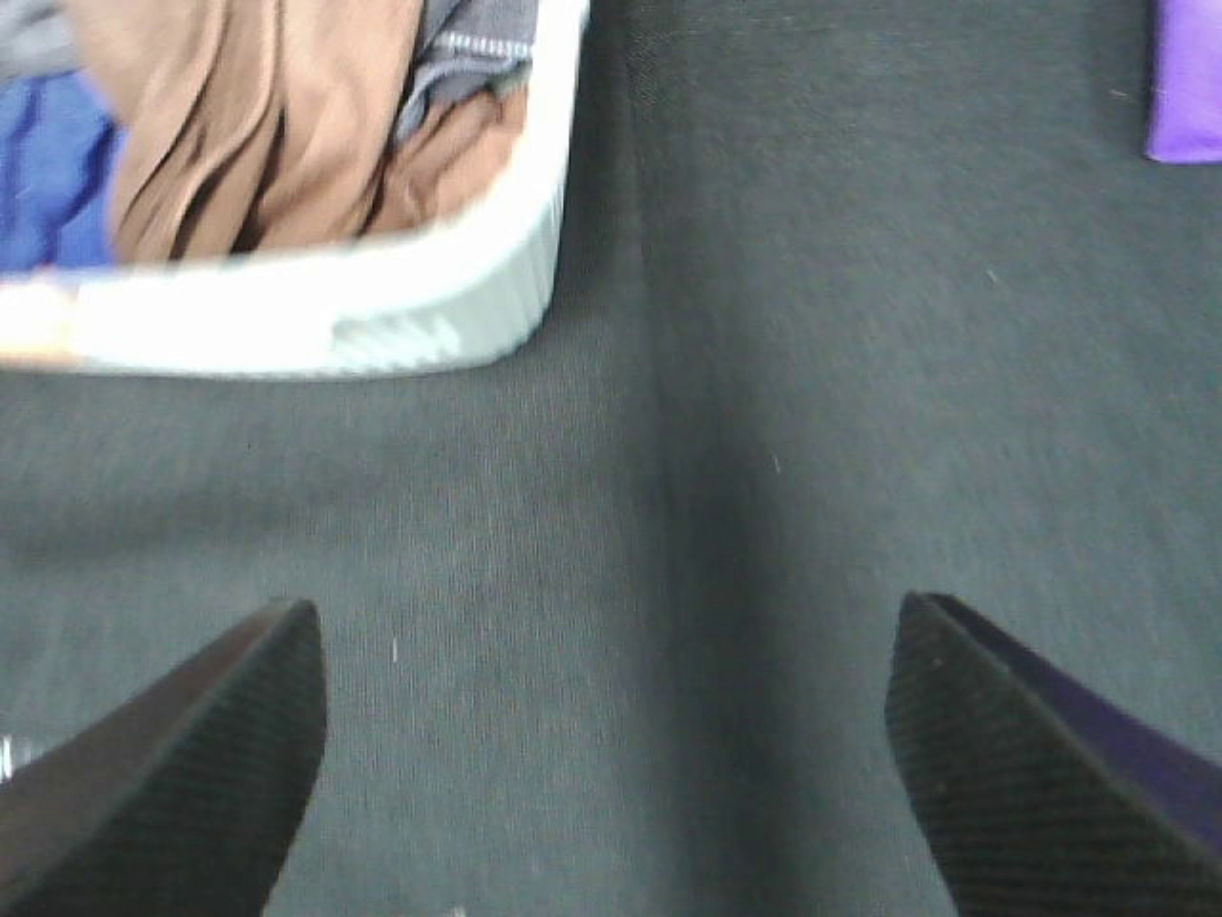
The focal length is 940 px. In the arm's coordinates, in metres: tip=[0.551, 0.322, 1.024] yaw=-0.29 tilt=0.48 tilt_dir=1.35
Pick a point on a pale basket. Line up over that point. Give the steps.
Pale basket: pixel (442, 287)
Where the gripper would land: (615, 568)
Offset right in the image ≈ -0.048 m
Offset up in the image ≈ 0.082 m
Image right, in the arm's axes = (cos(yaw), sin(yaw)) = (cos(-0.29), sin(-0.29)) = (0.958, -0.286)
Image up, in the arm's axes = (-sin(yaw), cos(yaw)) = (0.286, 0.958)
Move = offset right × image right + offset up × image up = -0.048 × (0.958, -0.286) + 0.082 × (0.286, 0.958) = (-0.023, 0.092) m
Goal = tip + move = (0.551, 0.322) + (-0.023, 0.092) = (0.528, 0.414) m
Length of the move = √((-0.023)² + 0.092²) = 0.095 m
Lined up before the move (within 0.02 m)? 0.095 ≥ 0.02, so no
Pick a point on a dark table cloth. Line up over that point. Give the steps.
Dark table cloth: pixel (764, 383)
Where the gripper would land: (615, 568)
Offset right in the image ≈ 0.064 m
Offset up in the image ≈ 0.082 m
Image right, in the arm's axes = (cos(yaw), sin(yaw)) = (cos(-0.29), sin(-0.29)) = (0.958, -0.286)
Image up, in the arm's axes = (-sin(yaw), cos(yaw)) = (0.286, 0.958)
Move = offset right × image right + offset up × image up = 0.064 × (0.958, -0.286) + 0.082 × (0.286, 0.958) = (0.085, 0.060) m
Goal = tip + move = (0.551, 0.322) + (0.085, 0.060) = (0.636, 0.382) m
Length of the move = √(0.085² + 0.060²) = 0.104 m
Lined up before the move (within 0.02 m)? 0.104 ≥ 0.02, so no
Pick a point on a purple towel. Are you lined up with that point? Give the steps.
Purple towel: pixel (1188, 86)
Where the gripper would land: (615, 568)
Offset right in the image ≈ 0.244 m
Offset up in the image ≈ 0.211 m
Image right, in the arm's axes = (cos(yaw), sin(yaw)) = (cos(-0.29), sin(-0.29)) = (0.958, -0.286)
Image up, in the arm's axes = (-sin(yaw), cos(yaw)) = (0.286, 0.958)
Move = offset right × image right + offset up × image up = 0.244 × (0.958, -0.286) + 0.211 × (0.286, 0.958) = (0.294, 0.132) m
Goal = tip + move = (0.551, 0.322) + (0.294, 0.132) = (0.845, 0.454) m
Length of the move = √(0.294² + 0.132²) = 0.322 m
Lined up (within 0.02 m)? 0.322 ≥ 0.02, so no
